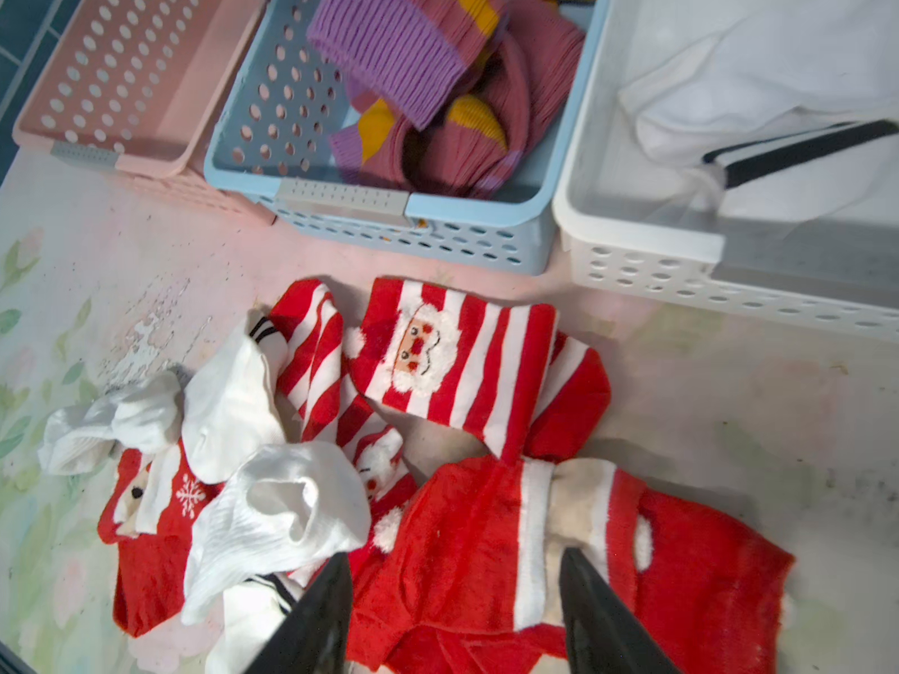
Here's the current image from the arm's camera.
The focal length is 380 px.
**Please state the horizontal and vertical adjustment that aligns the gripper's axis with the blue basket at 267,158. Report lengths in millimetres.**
left by 127 / up by 81

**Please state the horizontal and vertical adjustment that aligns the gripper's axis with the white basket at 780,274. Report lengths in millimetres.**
right by 118 / up by 50

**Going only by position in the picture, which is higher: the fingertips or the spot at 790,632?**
the fingertips

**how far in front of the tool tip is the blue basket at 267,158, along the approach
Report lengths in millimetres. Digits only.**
228

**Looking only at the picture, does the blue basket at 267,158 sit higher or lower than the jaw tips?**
higher

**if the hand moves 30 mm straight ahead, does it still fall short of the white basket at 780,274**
yes

